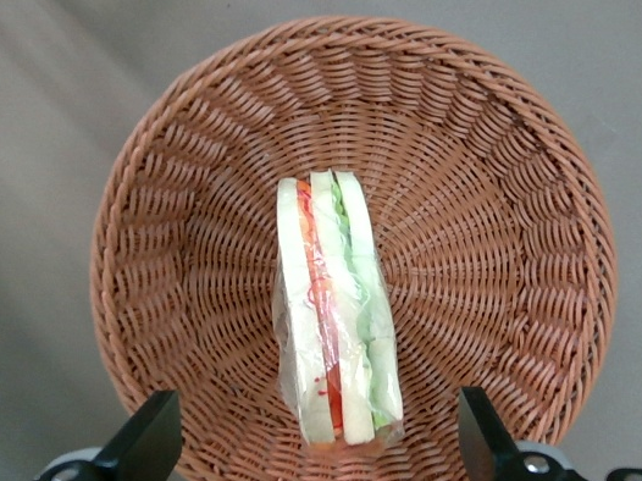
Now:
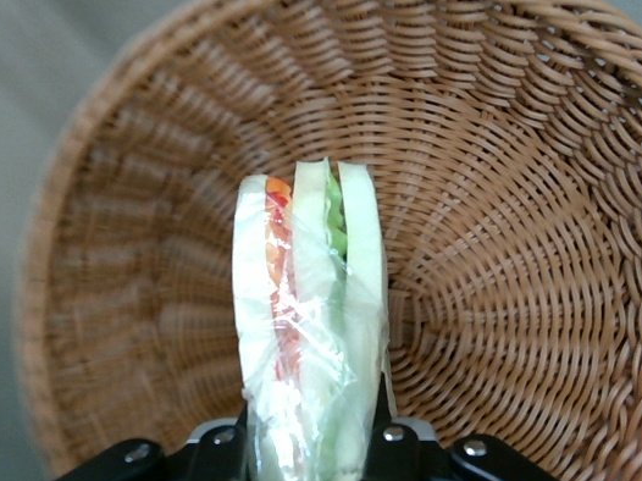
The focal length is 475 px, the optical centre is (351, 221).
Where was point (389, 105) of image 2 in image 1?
[358, 121]
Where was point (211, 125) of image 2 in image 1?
[227, 135]
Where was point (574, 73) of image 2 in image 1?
[482, 103]
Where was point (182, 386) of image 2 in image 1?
[202, 330]
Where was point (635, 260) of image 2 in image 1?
[529, 230]
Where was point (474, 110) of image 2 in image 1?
[418, 125]
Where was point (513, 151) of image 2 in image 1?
[445, 154]
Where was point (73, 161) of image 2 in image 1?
[135, 163]
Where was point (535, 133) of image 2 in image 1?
[460, 141]
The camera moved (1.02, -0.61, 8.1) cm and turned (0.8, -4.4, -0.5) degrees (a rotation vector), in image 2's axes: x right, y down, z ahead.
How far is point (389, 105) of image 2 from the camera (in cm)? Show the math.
Same point in image 1: (358, 121)
Lens distortion: small
With the camera's turn undone = (358, 121) rotated by (-0.8, 4.4, 0.5) degrees = (395, 128)
Shift in y = 128 − 105 = 23 px
Pixels from centre = 128 − 221 = -93 px
Depth = (focal length × move down − pixels from centre × move ahead) ÷ shift = (475 × (-0.61) − (-93) × 8.1) ÷ 23 = (-289.75 − (-753.3)) ÷ 23 = 463.55 ÷ 23 = 20.2 cm
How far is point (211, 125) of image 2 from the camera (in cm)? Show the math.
Same point in image 1: (227, 135)
Lens distortion: small
With the camera's turn undone = (227, 135) rotated by (-0.8, 4.4, 0.5) degrees = (266, 142)
Shift in x = 266 − 211 = 55 px
Pixels from centre = 266 − 351 = -85 px
Depth = (focal length × move right − pixels from centre × move ahead) ÷ shift = (475 × 1.02 − (-85) × 8.1) ÷ 55 = (484.5 − (-688.5)) ÷ 55 = 1173 ÷ 55 = 21.3 cm
